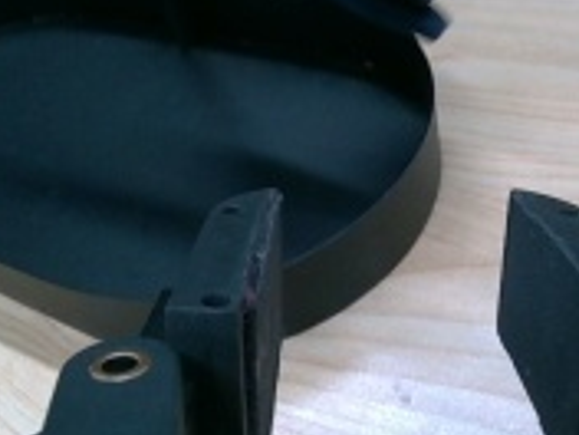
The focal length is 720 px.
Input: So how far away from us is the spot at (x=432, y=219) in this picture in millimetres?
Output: 229mm
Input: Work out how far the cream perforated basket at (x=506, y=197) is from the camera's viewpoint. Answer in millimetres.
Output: There isn't a cream perforated basket in this view.
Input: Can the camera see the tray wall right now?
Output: Yes
